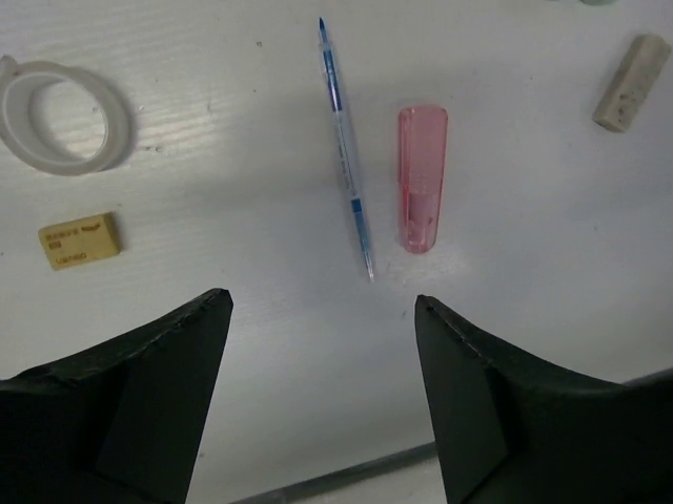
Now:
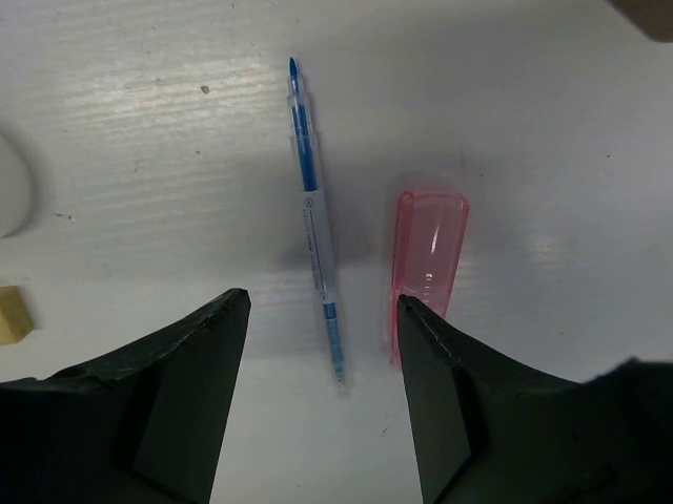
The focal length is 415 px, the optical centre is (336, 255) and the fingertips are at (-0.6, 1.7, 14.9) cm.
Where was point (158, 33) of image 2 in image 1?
[227, 4]
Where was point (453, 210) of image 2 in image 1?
[437, 119]
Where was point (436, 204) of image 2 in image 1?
[425, 115]
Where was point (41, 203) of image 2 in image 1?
[134, 139]
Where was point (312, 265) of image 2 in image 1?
[343, 168]
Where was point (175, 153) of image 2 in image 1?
[238, 92]
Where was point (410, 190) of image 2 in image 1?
[406, 106]
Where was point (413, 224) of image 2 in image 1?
[411, 133]
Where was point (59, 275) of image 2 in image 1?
[146, 199]
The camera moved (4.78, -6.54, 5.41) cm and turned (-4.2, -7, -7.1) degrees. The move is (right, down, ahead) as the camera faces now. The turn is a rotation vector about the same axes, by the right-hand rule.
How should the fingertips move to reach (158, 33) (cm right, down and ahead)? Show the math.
Same point in image 1: (227, 4)
Lens distortion: small
With the camera's turn undone = (227, 4) rotated by (4.2, 7, 7.1) degrees = (310, -43)
Disparity in x = 310 − 158 = 152 px
Pixels from centre = 310 − 336 = -26 px
Depth = (focal length × move right − pixels from centre × move ahead) / disparity = (415 × 4.78 − (-26) × 5.41) / 152 = (1983.7 − (-140.66)) / 152 = 2124.36 / 152 = 14.0 cm
Right of the camera ≈ -6.1 cm
Down from the camera ≈ -7.7 cm
From the fingertips = (right, down, depth) − fingertips = (-6.1, -7.7, 14.0) − (-0.6, 1.7, 14.9) = (-5.5, -9.4, -0.9) cm
If I closed now, would that point be between the fingertips? no
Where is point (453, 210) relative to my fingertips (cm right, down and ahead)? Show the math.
Same point in image 1: (437, 119)
Lens distortion: small
With the camera's turn undone = (437, 119) rotated by (4.2, 7, 7.1) degrees = (516, 96)
Disparity in y = 96 − 210 = -114 px
Pixels from centre = 96 − 255 = -159 px
Depth = (focal length × move down − pixels from centre × move ahead) / disparity = (415 × (-6.54) − (-159) × 5.41) / (-114) = (-2714.1 − (-860.19)) / (-114) = -1853.91 / (-114) = 16.3 cm
Right of the camera = (x − centre x) × depth / focal length = (453 − 336) × 16.3 / 415 = 4.6 cm
Down from the camera = (y − centre y) × depth / focal length = (210 − 255) × 16.3 / 415 = -1.8 cm
From the fingertips = (right, down, depth) − fingertips = (4.6, -1.8, 16.3) − (-0.6, 1.7, 14.9) = (5.2, -3.5, 1.4) cm
If I closed now, would that point be between the fingertips? no
